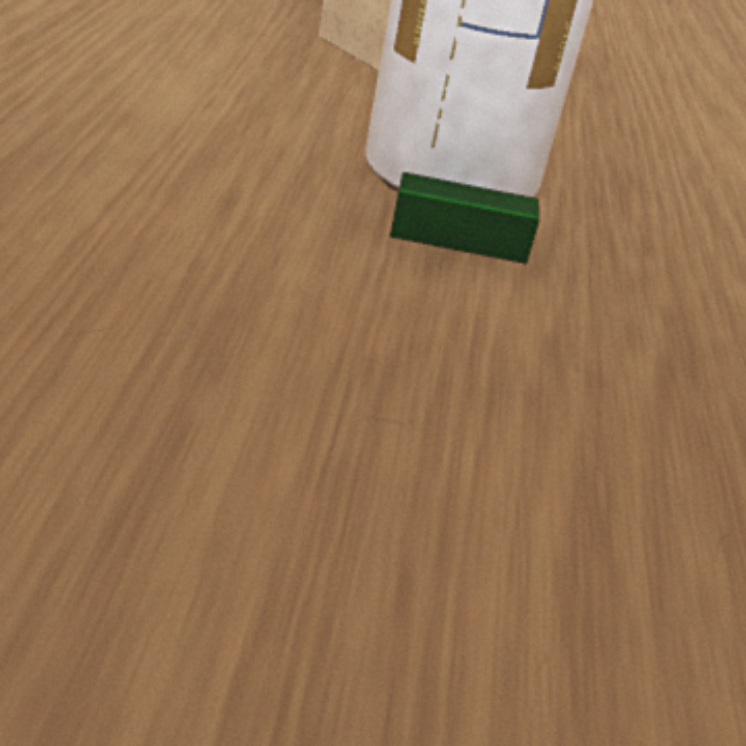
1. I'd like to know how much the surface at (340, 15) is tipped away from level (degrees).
90 deg
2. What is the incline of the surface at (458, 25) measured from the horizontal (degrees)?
90 deg
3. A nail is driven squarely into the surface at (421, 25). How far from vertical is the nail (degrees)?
90 deg
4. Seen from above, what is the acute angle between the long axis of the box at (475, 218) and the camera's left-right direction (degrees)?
6 deg
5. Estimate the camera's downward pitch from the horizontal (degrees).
36 deg
